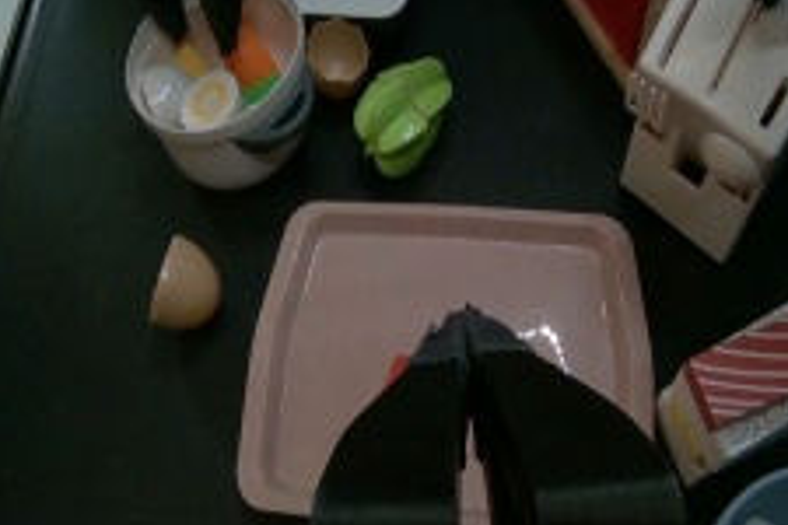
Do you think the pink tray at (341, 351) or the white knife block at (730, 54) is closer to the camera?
The white knife block is in front.
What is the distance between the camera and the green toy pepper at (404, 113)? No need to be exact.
Roughly 33 cm.
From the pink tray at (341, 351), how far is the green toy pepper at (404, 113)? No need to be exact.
It's about 11 cm.
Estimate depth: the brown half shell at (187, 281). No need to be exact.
Depth: 30 cm.
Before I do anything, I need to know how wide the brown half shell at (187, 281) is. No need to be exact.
That'd be about 3 cm.
